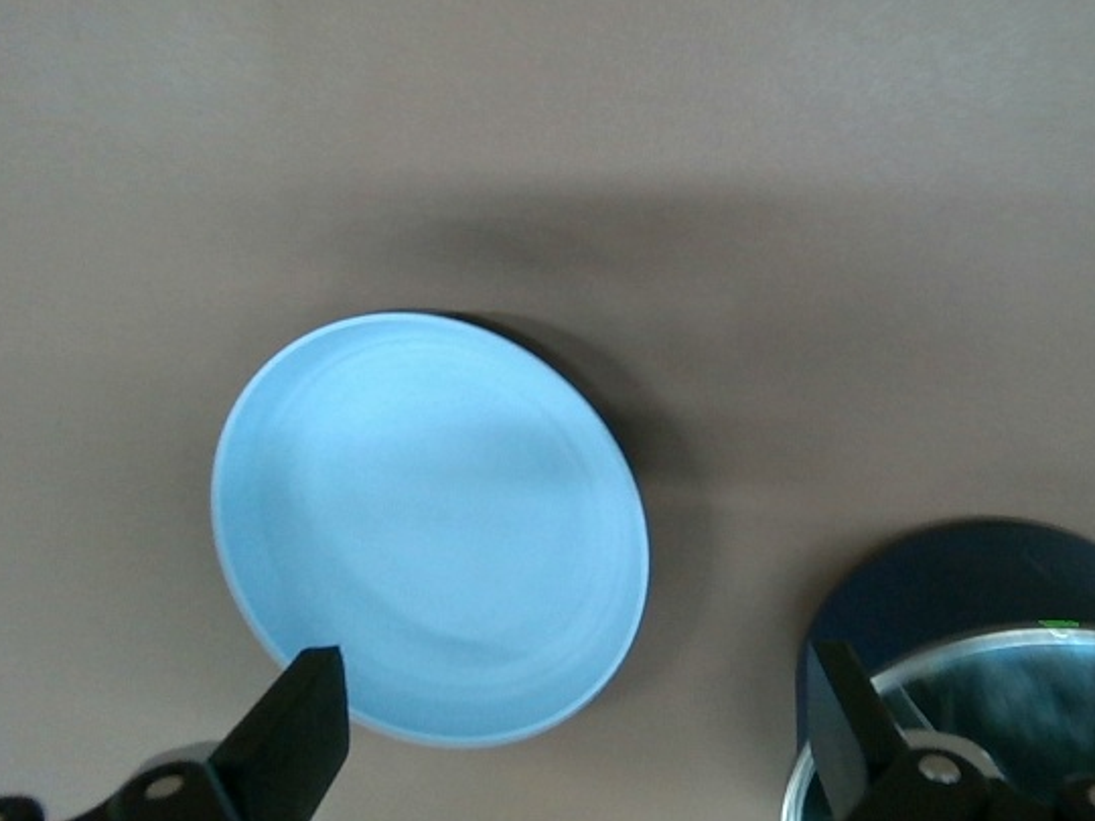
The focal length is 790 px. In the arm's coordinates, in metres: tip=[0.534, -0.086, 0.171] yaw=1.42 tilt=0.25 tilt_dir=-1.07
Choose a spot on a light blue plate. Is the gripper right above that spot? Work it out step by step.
Light blue plate: pixel (428, 509)
Spot straight below the gripper: (682, 403)
Gap right in the picture ≈ -0.118 m
Gap up in the picture ≈ -0.055 m
Picture right, in the arm's axes = (cos(yaw), sin(yaw)) = (cos(1.42), sin(1.42)) = (0.150, 0.989)
Picture up, in the arm's axes = (-sin(yaw), cos(yaw)) = (-0.989, 0.150)
Move = gap right × picture right + gap up × picture up = -0.118 × (0.150, 0.989) + (-0.055) × (-0.989, 0.150) = (0.037, -0.125) m
Target = tip + move = (0.534, -0.086) + (0.037, -0.125) = (0.571, -0.211) m
Distance to move = √(0.037² + (-0.125)²) = 0.130 m
Lined up (within 0.02 m)? 0.130 ≥ 0.02, so no
